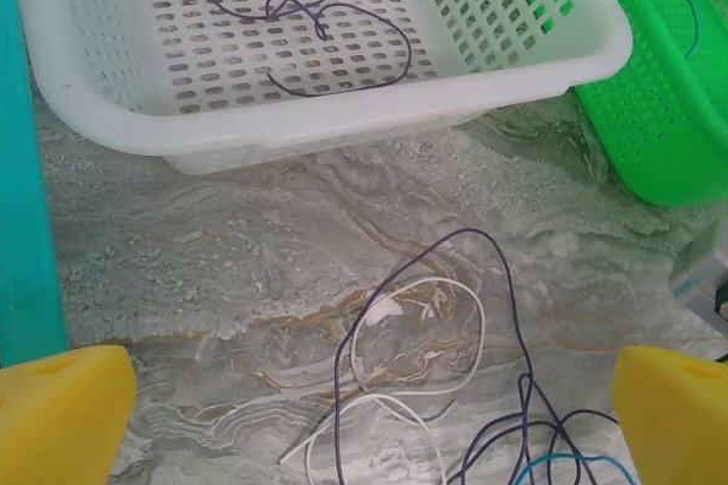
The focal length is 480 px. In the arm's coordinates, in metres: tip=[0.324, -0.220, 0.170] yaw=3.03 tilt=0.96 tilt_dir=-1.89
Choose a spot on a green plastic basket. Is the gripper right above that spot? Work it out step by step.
Green plastic basket: pixel (690, 131)
Spot straight below the gripper: (281, 415)
Offset right in the image ~ 0.204 m
Offset up in the image ~ 0.140 m
Image right, in the arm's axes = (cos(yaw), sin(yaw)) = (cos(3.03), sin(3.03)) = (-0.994, 0.111)
Image up, in the arm's axes = (-sin(yaw), cos(yaw)) = (-0.111, -0.994)
Move = offset right * image right + offset up * image up = 0.204 * (-0.994, 0.111) + 0.140 * (-0.111, -0.994) = (-0.218, -0.117) m
Goal = tip + move = (0.324, -0.220) + (-0.218, -0.117) = (0.106, -0.337) m
Length of the move = sqrt((-0.218)**2 + (-0.117)**2) = 0.247 m
Lined up (within 0.02 m)? 0.247 >= 0.02, so no
